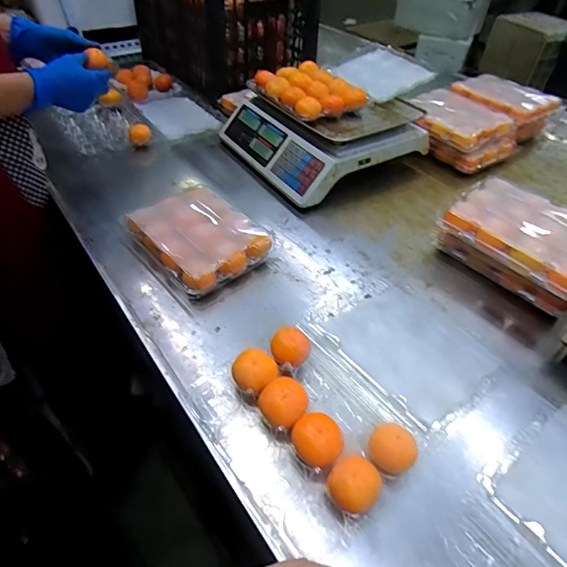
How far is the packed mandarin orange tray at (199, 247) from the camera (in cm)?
65.8
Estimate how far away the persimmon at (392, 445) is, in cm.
42.4
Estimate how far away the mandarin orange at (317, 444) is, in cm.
42.5
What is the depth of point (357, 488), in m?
0.377
